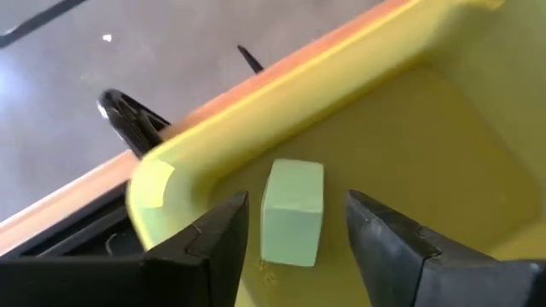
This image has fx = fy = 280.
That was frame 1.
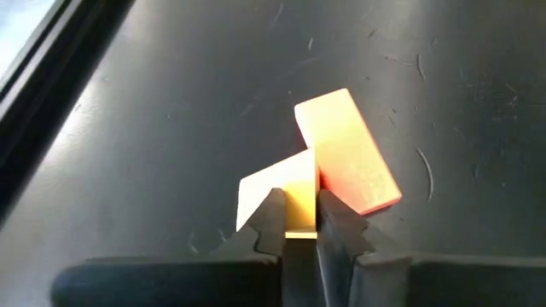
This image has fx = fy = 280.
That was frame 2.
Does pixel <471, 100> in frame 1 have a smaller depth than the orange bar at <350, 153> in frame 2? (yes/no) No.
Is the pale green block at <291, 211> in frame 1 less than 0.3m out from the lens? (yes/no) Yes.
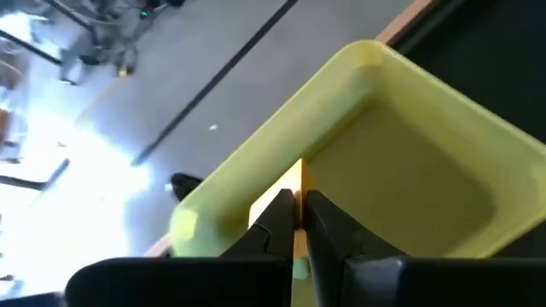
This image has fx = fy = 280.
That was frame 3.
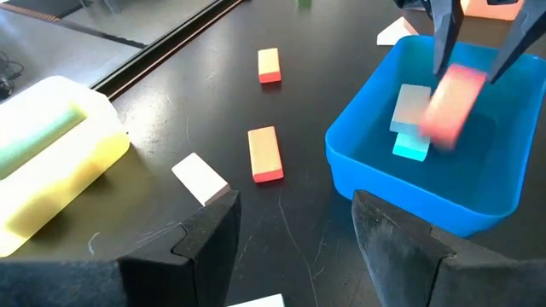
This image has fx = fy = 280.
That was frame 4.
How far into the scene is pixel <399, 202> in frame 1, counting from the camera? 0.155m.
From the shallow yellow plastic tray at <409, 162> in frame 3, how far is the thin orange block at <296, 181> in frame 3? 0.117m.
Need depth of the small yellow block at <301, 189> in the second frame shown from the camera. 0.100m.
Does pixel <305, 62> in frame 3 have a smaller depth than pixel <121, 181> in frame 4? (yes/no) No.
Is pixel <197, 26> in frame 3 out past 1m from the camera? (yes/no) Yes.
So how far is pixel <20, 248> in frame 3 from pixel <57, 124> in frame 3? 1.196m.
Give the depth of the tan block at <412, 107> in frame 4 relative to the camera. 0.263m.
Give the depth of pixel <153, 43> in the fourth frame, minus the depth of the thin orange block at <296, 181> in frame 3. 0.356m.
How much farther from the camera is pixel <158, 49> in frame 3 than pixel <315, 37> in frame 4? 1.807m.
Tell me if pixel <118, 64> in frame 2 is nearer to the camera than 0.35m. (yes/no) Yes.
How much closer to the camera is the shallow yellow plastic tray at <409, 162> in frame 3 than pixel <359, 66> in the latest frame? 0.187m.
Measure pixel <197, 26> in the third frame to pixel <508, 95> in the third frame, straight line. 2.215m.
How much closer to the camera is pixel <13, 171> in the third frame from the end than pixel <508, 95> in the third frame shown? 0.029m.
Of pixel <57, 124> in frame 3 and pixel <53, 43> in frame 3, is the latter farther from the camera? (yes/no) Yes.
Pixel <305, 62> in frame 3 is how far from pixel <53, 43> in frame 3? 3.450m.
